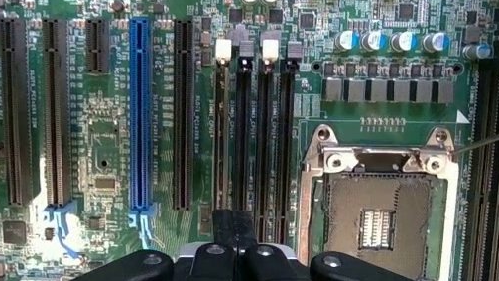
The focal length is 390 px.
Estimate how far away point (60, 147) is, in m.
0.188
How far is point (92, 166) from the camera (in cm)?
19.7
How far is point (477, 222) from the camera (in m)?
0.191
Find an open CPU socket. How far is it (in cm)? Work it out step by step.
Position in the image: (380, 217)
Opposite edges: (298, 201), (455, 209)
Size in the image = √((455 − 298)² + (209 − 201)²) = 157 px
Physical size ≈ 7.8 cm
Depth = focal length × physical size / size in the image = 390 × 7.8 / 157 = 19.4 cm
